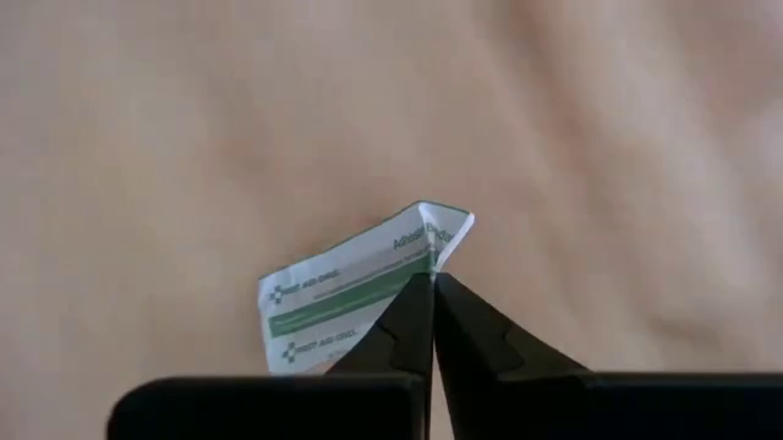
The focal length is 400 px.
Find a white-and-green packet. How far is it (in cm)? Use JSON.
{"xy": [327, 295], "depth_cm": 13.7}
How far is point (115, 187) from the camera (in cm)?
14.3
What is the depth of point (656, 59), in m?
0.133
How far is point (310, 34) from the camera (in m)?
0.139
